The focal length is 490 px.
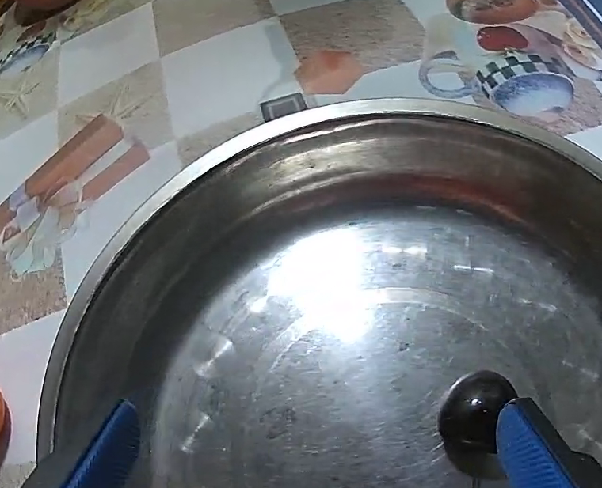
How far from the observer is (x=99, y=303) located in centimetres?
15.9

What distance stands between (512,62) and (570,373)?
0.15 meters

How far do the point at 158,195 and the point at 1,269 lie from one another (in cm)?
11.1

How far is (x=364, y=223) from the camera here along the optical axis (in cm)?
18.5

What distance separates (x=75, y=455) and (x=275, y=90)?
183mm

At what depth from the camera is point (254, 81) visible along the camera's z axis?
22.5 cm

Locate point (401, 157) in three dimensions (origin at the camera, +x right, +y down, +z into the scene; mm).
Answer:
(37, -32, 175)

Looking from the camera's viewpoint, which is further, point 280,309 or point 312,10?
point 312,10

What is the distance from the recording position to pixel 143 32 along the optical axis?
0.26 m

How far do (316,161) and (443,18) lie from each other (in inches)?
4.78

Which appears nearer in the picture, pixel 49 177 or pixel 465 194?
pixel 465 194

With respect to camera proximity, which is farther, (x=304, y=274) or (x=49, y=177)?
(x=49, y=177)

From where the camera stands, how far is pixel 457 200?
0.18 m

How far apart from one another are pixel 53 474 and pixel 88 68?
0.816 ft

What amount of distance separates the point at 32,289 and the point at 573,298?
0.760ft

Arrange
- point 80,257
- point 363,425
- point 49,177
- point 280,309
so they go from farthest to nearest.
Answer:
1. point 49,177
2. point 80,257
3. point 280,309
4. point 363,425

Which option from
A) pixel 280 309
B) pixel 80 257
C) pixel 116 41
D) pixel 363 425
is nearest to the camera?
pixel 363 425

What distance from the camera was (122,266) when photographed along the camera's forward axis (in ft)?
0.54

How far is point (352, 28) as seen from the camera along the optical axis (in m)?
0.23

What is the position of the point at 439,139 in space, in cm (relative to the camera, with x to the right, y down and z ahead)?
(5.0, -3.8, 16.8)

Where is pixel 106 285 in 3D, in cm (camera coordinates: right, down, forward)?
(-6.8, 1.4, 16.1)

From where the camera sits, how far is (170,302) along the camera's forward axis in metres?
0.18

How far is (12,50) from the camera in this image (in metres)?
0.29
